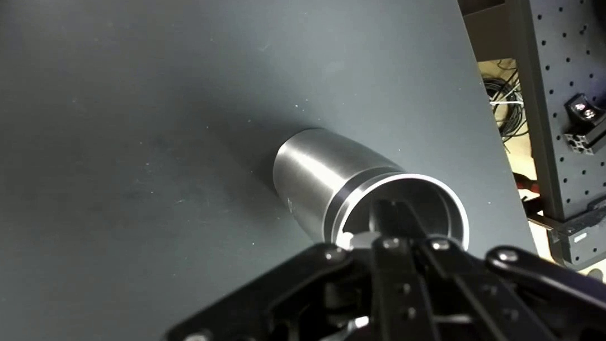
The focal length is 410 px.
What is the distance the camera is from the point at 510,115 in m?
1.31

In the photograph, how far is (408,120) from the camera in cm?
46.6

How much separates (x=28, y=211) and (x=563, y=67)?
60.8 centimetres

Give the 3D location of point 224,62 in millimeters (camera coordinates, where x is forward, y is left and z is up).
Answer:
(416, 78, 108)

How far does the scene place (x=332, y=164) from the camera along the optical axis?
0.30 metres

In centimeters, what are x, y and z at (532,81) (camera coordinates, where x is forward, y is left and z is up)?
(49.8, -28.3, 11.0)

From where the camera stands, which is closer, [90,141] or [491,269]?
[491,269]

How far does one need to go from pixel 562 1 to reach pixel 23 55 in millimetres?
567

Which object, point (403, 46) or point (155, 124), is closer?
point (155, 124)

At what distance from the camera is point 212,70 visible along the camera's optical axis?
1.363 feet

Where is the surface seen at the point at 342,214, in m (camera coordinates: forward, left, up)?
(0.237, -0.023, -0.026)

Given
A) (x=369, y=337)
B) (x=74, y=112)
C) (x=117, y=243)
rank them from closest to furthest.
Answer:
(x=369, y=337), (x=74, y=112), (x=117, y=243)

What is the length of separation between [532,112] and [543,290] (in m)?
0.48

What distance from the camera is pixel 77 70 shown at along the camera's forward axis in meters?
0.39

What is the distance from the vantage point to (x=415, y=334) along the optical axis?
79 mm

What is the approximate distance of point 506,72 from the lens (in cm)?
127.6

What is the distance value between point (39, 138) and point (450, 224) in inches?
14.75

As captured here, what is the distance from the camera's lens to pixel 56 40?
38.5 cm

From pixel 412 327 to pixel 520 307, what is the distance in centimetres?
2.7

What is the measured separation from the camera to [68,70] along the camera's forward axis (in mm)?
391

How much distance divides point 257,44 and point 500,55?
0.41 metres

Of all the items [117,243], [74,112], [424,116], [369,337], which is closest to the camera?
[369,337]

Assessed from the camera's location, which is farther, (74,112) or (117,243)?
(117,243)
